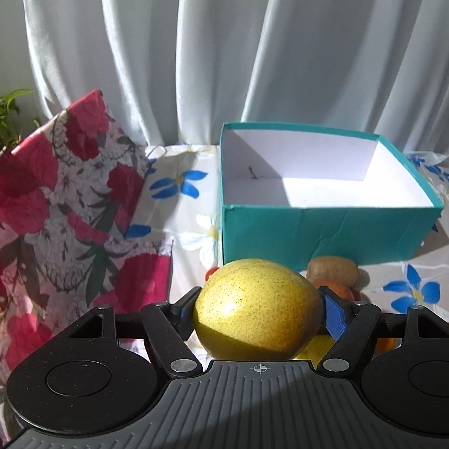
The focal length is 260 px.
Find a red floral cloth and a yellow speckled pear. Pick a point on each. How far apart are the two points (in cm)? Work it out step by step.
Red floral cloth: at (51, 225), depth ≈ 22.8 cm
Yellow speckled pear: at (257, 304), depth ≈ 10.0 cm
Gap in the image plane ≈ 24.1 cm
Depth gap = 22.8 - 10.0 = 12.8 cm
Distance = √(gap in the image plane² + depth gap²) = √(24.1² + 12.8²) = 27.3 cm
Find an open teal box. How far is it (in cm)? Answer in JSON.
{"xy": [328, 231], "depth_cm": 27.7}
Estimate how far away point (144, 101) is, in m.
0.44
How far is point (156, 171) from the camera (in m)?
0.46
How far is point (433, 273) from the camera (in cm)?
33.7
